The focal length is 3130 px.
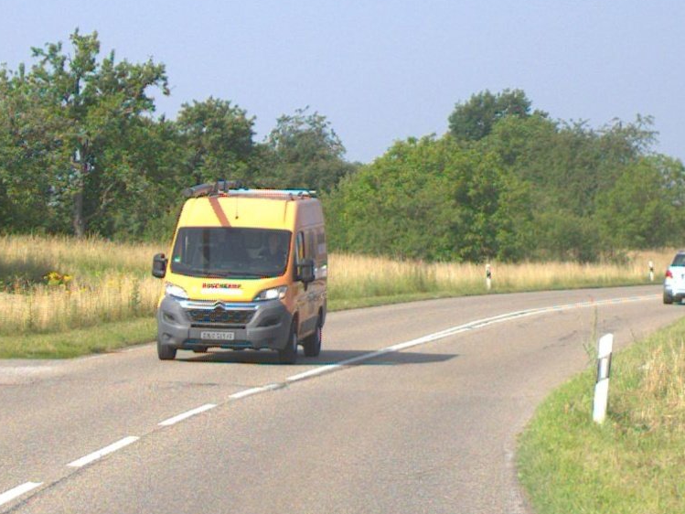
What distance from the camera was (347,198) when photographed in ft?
166

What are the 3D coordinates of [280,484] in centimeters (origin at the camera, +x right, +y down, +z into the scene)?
(-45, 163, 2259)

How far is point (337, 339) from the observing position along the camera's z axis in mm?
50081

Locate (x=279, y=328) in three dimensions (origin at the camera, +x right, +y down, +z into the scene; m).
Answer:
(-0.93, 1.05, 46.45)

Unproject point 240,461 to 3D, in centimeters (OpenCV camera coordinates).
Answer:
(-83, 165, 2538)

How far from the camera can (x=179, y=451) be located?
26.4 m

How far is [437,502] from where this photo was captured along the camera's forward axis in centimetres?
2127

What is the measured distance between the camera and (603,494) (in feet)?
66.9

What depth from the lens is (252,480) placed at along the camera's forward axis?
23.0 meters

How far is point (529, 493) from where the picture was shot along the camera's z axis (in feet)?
72.3

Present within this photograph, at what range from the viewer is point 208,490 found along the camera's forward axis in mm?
22046

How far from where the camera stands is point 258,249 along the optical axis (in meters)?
48.5
